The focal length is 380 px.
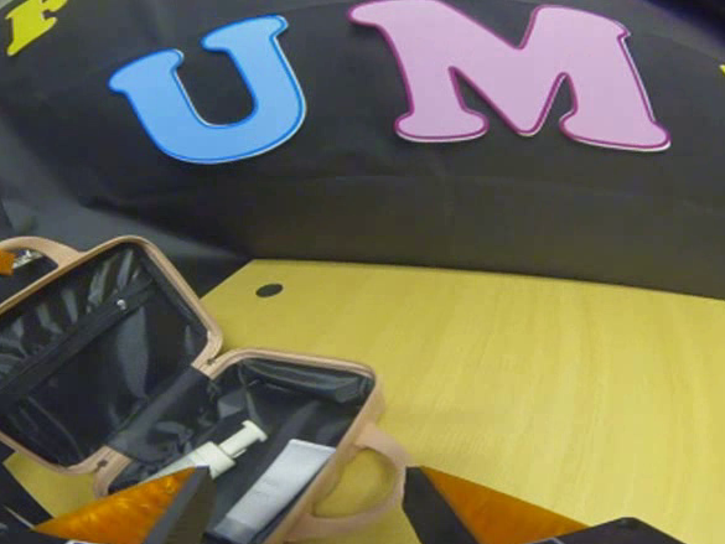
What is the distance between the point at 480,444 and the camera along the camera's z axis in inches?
13.34

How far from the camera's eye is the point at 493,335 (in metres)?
0.484

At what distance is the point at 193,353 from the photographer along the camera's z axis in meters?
0.464

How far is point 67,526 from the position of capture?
0.179 feet

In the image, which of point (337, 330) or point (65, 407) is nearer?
point (65, 407)

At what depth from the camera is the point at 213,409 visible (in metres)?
0.417

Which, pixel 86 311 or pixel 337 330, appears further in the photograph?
pixel 337 330

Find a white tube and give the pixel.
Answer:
[275, 486]

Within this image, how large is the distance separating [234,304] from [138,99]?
48.0 cm

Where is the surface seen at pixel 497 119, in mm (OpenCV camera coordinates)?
(200, -259, 454)

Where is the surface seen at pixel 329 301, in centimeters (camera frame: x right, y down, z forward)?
(-5.4, 5.5, 61.0)

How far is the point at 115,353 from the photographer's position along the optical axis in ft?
1.205

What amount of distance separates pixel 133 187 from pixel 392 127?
501 mm

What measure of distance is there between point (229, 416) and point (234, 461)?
79mm

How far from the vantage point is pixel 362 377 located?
39.4cm

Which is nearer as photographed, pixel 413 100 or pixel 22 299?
pixel 22 299

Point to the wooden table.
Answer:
[558,399]

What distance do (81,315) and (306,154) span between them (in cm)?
42.0

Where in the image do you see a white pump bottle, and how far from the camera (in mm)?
[221, 454], 338 mm

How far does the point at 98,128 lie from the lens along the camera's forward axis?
0.496 meters
